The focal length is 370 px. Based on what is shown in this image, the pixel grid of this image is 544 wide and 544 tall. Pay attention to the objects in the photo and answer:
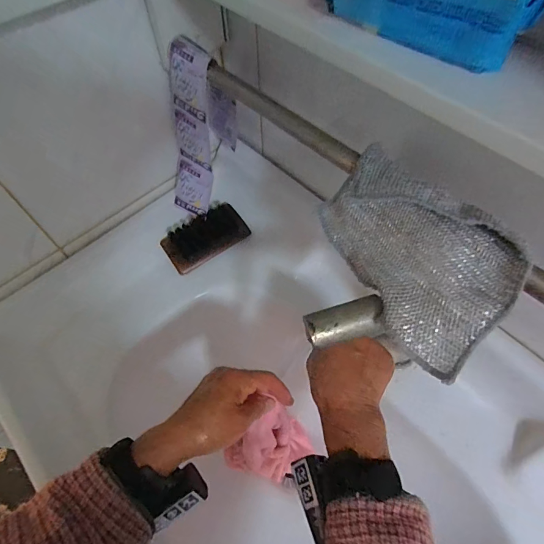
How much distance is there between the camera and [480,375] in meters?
0.431

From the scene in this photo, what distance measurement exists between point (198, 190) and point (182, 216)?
0.061 meters

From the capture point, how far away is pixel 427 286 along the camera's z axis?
0.873ft

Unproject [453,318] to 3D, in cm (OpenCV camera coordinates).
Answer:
(12.6, 3.2, 25.6)

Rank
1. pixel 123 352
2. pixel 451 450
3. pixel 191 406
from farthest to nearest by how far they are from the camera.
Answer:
pixel 123 352
pixel 451 450
pixel 191 406

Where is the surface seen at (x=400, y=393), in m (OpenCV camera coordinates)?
(0.166, 0.158, 0.477)

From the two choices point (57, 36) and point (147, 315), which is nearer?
point (57, 36)

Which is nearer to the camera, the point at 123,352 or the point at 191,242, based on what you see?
the point at 123,352

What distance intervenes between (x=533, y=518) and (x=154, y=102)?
2.152ft

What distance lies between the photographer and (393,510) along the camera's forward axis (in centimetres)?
26.8

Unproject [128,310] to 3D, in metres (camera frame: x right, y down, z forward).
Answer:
(-0.201, 0.054, 0.518)

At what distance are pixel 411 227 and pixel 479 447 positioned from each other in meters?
0.313

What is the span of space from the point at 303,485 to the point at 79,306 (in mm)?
370

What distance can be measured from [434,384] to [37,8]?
1.792ft

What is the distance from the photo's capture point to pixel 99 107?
432mm

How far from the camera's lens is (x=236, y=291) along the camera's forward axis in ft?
1.845

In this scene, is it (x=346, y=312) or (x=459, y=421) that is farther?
(x=459, y=421)

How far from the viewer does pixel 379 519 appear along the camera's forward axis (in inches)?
10.28

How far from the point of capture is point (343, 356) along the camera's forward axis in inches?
13.70

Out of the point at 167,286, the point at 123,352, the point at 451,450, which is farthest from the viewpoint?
the point at 167,286

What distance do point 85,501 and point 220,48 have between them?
0.523 m

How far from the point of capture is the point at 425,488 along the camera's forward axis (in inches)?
18.94

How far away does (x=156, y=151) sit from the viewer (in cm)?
52.5
